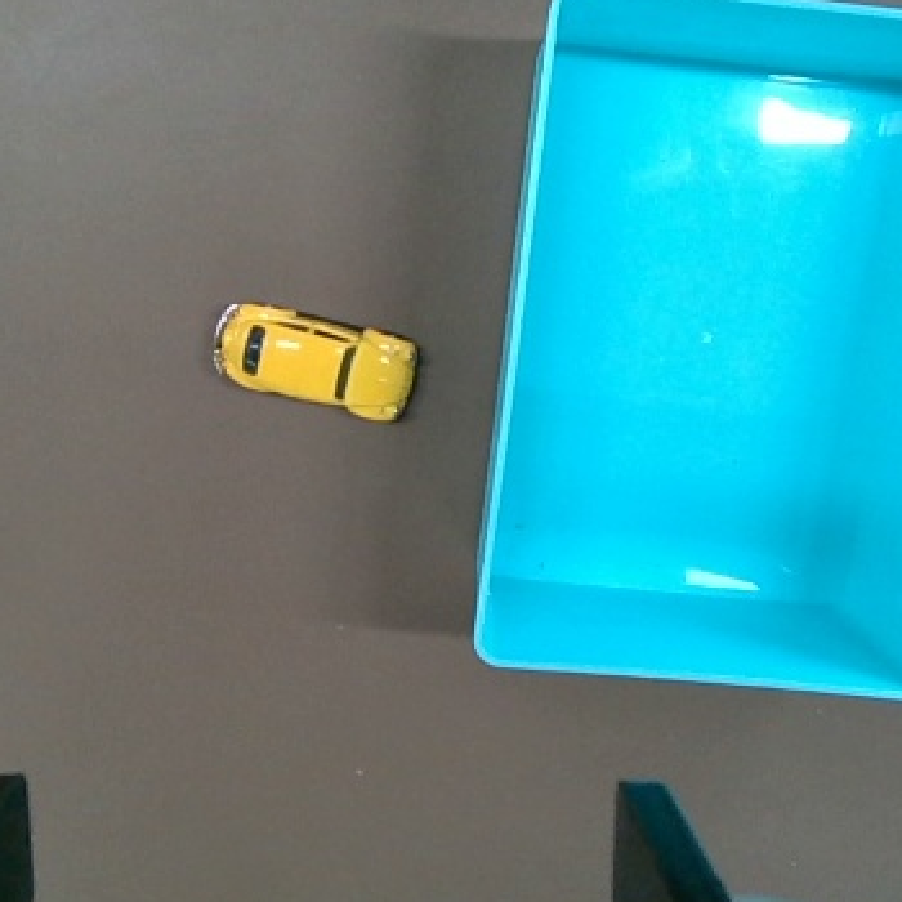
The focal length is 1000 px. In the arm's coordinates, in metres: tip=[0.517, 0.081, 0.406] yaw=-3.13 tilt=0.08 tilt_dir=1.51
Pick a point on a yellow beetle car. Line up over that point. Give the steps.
Yellow beetle car: at (274, 349)
Spot straight below the gripper: (374, 413)
Gap right in the image ≈ -0.053 m
Gap up in the image ≈ 0.037 m
Image right, in the arm's axes = (cos(yaw), sin(yaw)) = (cos(-3.13), sin(-3.13)) = (-1.000, -0.012)
Image up, in the arm's axes = (-sin(yaw), cos(yaw)) = (0.012, -1.000)
Move = gap right × image right + gap up × image up = -0.053 × (-1.000, -0.012) + 0.037 × (0.012, -1.000) = (0.053, -0.036) m
Goal = tip + move = (0.517, 0.081) + (0.053, -0.036) = (0.570, 0.045) m
Length of the move = √(0.053² + (-0.036)²) = 0.064 m
Lined up to begin with (within 0.02 m)? 0.064 ≥ 0.02, so no
